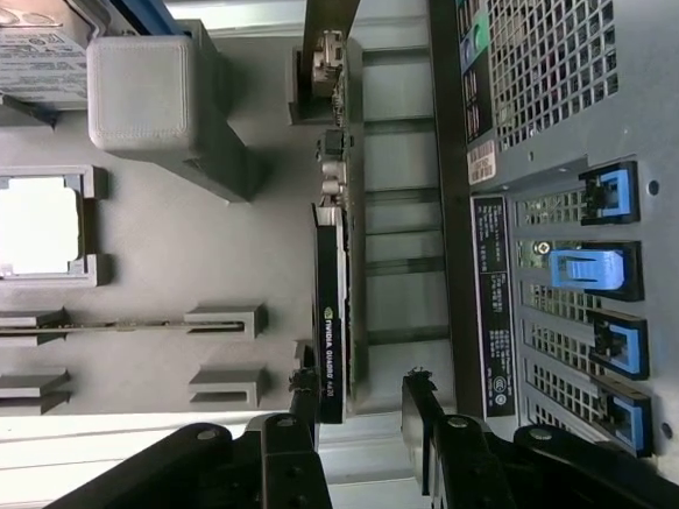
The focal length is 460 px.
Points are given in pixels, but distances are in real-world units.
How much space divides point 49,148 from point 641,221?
274 millimetres

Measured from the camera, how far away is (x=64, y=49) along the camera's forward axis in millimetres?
166

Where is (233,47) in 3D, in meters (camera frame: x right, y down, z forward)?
(-0.058, -0.113, 0.249)

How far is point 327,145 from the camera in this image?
183mm

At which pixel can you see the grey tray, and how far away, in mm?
(197, 261), 252 mm

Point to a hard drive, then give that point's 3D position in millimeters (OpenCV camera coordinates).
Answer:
[23, 40], at (-110, -75, 157)

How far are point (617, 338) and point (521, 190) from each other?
0.109 meters

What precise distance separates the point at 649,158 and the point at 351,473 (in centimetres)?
22.6

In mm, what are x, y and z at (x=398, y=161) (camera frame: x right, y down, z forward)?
(33, -52, 258)

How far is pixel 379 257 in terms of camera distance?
26.0 centimetres

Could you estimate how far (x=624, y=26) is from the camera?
0.371 feet

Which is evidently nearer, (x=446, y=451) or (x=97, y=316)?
(x=446, y=451)

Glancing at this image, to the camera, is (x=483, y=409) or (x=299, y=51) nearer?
(x=299, y=51)

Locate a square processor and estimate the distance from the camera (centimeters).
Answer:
[37,225], 23.3 centimeters

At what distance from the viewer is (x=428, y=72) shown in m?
0.256

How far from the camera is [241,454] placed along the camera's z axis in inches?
3.88

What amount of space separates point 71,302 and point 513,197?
243mm

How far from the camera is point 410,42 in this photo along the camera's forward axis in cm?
25.6

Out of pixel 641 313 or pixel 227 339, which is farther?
pixel 227 339

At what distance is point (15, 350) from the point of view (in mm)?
249

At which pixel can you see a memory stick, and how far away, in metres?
[105,326], 0.232 metres
